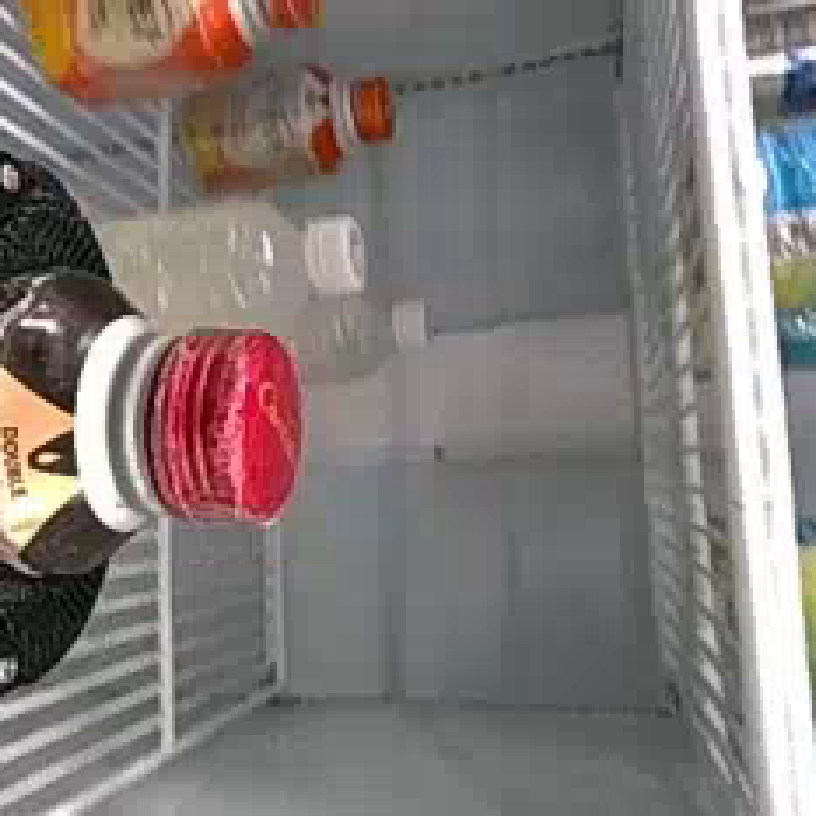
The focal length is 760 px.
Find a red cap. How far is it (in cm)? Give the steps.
Position in the image: (225, 425)
Opposite edges: (225, 330), (225, 516)
Size in the image = 516 − 330 = 186 px
Physical size ≈ 3.6 cm
Depth = focal length × physical size ÷ size in the image = 760 × 3.6 ÷ 186 = 14.7 cm
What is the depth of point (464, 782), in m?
0.39
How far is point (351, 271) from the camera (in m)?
0.30
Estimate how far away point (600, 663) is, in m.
0.53
